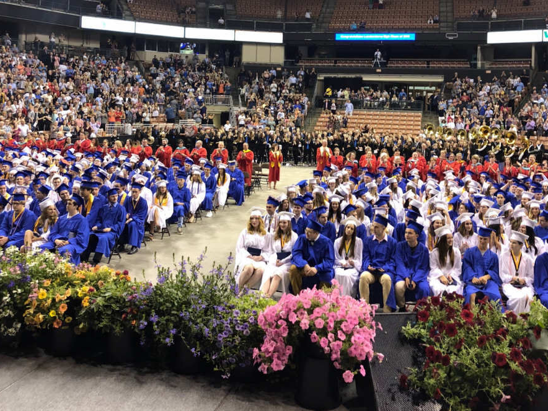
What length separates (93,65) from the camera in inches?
1189

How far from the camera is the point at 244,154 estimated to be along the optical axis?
712 inches

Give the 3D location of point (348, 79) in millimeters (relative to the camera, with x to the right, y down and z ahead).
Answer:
(5163, -8694, 37138)

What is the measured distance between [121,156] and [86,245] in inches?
306

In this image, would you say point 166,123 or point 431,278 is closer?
point 431,278

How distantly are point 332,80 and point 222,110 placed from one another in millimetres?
8981

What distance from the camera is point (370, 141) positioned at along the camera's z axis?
23.1 metres

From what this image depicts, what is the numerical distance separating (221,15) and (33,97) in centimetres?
2113

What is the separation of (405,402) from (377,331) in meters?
0.96

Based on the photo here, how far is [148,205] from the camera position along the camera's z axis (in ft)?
38.5

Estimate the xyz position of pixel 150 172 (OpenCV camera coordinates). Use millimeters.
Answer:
(-3118, -828, 13574)

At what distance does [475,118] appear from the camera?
2768cm

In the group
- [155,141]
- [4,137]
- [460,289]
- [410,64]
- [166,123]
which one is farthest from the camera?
[410,64]

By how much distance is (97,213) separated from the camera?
9871 mm

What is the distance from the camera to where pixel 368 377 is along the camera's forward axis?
16.6 feet

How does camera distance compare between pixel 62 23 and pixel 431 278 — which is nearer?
pixel 431 278

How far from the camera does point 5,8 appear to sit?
29.6 meters

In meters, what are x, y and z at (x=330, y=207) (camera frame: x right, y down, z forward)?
(0.99, 0.04, 9.45)

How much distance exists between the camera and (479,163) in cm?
1681

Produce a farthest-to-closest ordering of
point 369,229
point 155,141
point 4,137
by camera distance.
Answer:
point 155,141, point 4,137, point 369,229

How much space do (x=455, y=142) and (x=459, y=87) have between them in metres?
13.0

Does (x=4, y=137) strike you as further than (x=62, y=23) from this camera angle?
No

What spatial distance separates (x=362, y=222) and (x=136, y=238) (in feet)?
14.3
